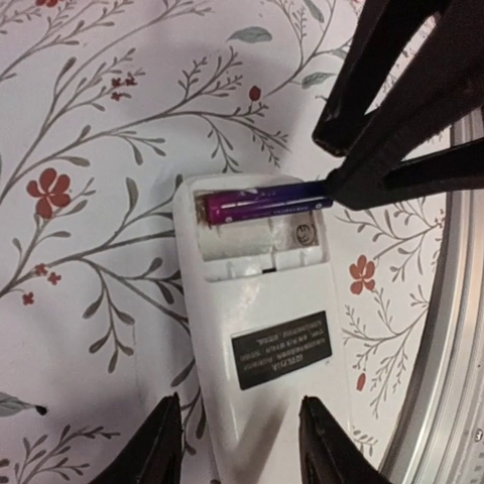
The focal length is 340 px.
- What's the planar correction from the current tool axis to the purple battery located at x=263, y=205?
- 0.7 cm to the right, then 4.9 cm up
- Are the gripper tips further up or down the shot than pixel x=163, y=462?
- up
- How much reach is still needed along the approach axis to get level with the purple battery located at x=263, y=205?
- 4.1 cm
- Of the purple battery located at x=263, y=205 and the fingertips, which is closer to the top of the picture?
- the purple battery located at x=263, y=205
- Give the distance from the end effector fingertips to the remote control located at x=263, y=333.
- 2.5 cm
